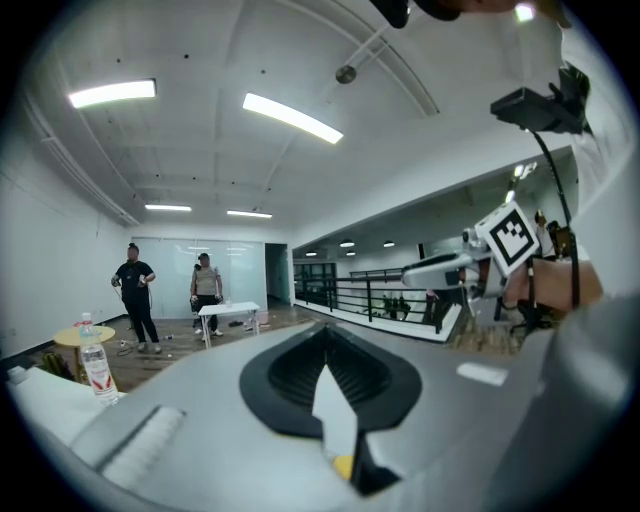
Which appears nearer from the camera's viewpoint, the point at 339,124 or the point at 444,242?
the point at 339,124

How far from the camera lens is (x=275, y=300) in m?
5.81

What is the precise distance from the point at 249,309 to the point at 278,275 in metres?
4.01

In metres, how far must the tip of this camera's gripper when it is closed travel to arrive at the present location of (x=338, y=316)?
3.42

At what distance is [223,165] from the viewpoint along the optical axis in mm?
2769

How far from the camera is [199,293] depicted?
2.35 m

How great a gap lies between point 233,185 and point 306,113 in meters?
3.29

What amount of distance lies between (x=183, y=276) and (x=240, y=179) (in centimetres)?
313.4

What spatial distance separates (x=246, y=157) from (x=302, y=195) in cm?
212.3

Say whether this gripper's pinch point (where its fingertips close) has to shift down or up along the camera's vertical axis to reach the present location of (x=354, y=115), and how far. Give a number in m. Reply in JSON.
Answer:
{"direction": "up", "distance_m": 2.252}

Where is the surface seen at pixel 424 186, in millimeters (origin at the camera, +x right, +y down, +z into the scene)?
(1530, -958, 1836)

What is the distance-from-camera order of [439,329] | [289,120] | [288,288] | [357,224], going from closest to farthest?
[289,120]
[439,329]
[357,224]
[288,288]

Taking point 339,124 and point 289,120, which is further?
point 339,124

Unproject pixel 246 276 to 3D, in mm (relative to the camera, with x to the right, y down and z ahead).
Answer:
(-2290, 771, 4401)

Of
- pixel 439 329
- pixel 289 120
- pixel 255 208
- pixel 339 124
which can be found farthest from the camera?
pixel 255 208

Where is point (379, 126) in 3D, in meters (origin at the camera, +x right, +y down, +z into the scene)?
(1.044, -2.196, 2.072)

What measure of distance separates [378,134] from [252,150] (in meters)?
2.46

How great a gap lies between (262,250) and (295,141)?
3.46 metres

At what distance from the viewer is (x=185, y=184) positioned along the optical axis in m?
2.92

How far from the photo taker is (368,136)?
2.33 meters

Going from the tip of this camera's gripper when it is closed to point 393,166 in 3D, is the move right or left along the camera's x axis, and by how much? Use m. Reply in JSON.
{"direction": "right", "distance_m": 1.250}

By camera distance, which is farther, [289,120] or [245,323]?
[245,323]

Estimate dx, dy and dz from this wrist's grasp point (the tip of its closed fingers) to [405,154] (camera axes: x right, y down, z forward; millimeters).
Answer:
(1391, -1647, 1896)

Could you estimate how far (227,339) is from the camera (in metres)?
2.23

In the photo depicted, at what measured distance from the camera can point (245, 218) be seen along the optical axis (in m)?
4.62

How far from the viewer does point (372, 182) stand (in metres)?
2.61

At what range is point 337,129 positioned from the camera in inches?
57.72
